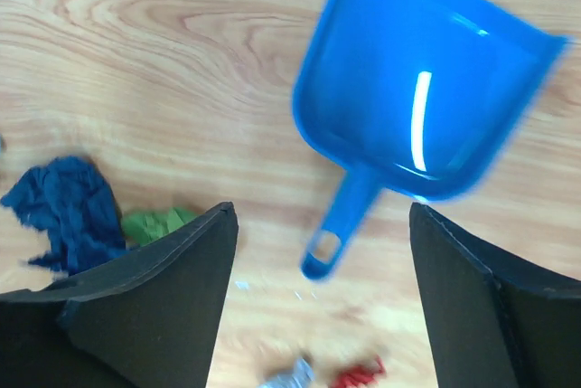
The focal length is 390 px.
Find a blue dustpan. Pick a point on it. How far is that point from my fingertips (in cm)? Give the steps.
Where the fingertips would meet: at (308, 215), depth ≈ 14.9 cm
Blue dustpan: at (425, 69), depth ≈ 22.0 cm
Ahead = object depth - fingertip depth = 22.0 - 14.9 = 7.1 cm
Right of the fingertips ≈ 6.3 cm
Down from the fingertips ≈ -7.5 cm
Total distance = √(ahead² + right² + down²) = √(7.1² + 6.3² + (-7.5)²) = 12.1 cm
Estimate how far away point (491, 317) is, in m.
0.078
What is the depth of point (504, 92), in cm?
21.9
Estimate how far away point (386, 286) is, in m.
0.253
